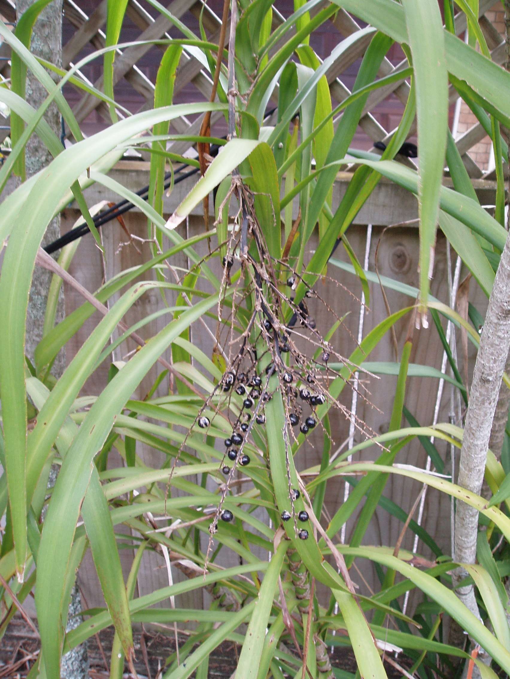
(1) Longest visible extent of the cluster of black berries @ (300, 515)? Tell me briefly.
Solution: It's about 4.3 cm long.
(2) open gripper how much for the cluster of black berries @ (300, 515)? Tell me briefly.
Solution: Looks like 2.3 cm.
